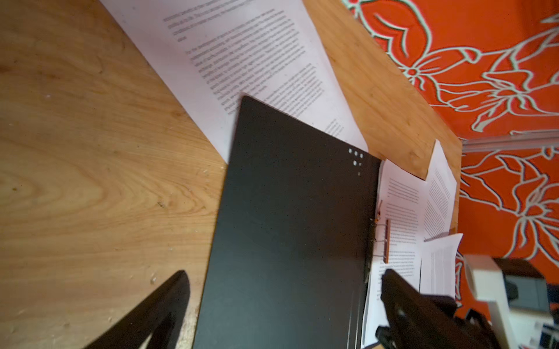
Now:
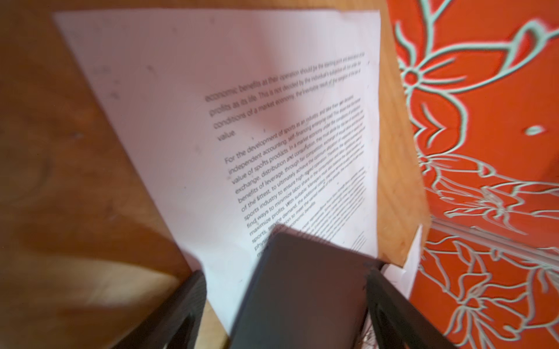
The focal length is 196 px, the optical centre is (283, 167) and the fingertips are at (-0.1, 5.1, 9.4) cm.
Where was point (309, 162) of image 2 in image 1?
[249, 56]
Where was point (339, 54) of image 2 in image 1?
out of view
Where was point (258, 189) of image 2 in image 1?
[213, 71]
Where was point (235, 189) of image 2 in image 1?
[198, 70]
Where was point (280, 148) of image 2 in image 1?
[221, 46]
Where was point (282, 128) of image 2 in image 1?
[218, 35]
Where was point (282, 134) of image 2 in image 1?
[219, 38]
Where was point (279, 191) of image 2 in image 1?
[230, 74]
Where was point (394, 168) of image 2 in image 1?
[361, 74]
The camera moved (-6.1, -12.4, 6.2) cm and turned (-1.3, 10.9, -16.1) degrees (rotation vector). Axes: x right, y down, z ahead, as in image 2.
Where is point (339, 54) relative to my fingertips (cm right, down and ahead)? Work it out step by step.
In image 1: out of view, so can't triangulate
Estimated depth ≈ 14.4 cm
Right of the camera ≈ 4.1 cm
Down from the camera ≈ -7.8 cm
Offset = (right, down, depth) − fingertips = (4.1, -7.8, 14.4) − (-0.1, 5.1, 9.4) = (4.2, -12.9, 5.0) cm
Between the fingers? no
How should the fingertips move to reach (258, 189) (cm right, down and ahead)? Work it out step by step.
In image 1: (213, 71)
Lens distortion: small
With the camera's turn undone = (213, 71) rotated by (1.3, -10.9, 16.1) degrees = (201, 35)
Shift in y = 35 − 189 = -154 px
Pixels from centre = 35 − 167 = -132 px
Depth = (focal length × move down − pixels from centre × move ahead) / shift = (196 × (-12.4) − (-132) × 6.2) / (-154) = (-2430.4 − (-818.4)) / (-154) = -1612 / (-154) = 10.5 cm
Right of the camera = (x − centre x) × depth / focal length = (258 − 283) × 10.5 / 196 = -1.3 cm
Down from the camera = (y − centre y) × depth / focal length = (189 − 167) × 10.5 / 196 = 1.2 cm
Offset = (right, down, depth) − fingertips = (-1.3, 1.2, 10.5) − (-0.1, 5.1, 9.4) = (-1.2, -3.9, 1.1) cm
Between the fingers? no
